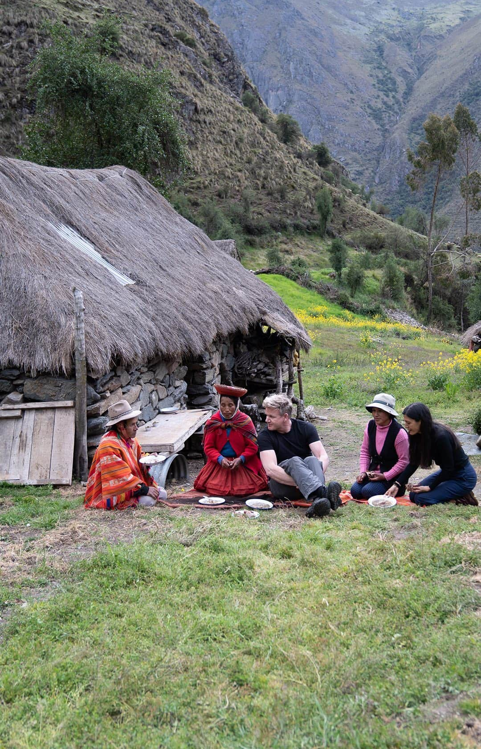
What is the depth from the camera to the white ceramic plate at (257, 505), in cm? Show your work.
Opposite edges: (245, 503), (273, 504)
Actual span parallel to the image plane ≈ 23.9 cm
Span in the image = √((273 − 245)² + (504 − 503)²) = 28 px
Focal length ≈ 570 px
Depth = focal length × actual span / span in the image = 570 × 23.9 / 28 = 486.5 cm
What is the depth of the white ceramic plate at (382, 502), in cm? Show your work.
Opposite edges: (367, 501), (397, 501)
Actual span parallel to the image plane ≈ 25.3 cm
Span in the image = 397 − 367 = 30 px
Depth = focal length × actual span / span in the image = 570 × 25.3 / 30 = 480.7 cm
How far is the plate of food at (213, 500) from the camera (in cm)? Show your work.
Opposite edges: (198, 501), (225, 501)
Actual span parallel to the image plane ≈ 23.9 cm
Span in the image = 225 − 198 = 27 px
Depth = focal length × actual span / span in the image = 570 × 23.9 / 27 = 504.6 cm
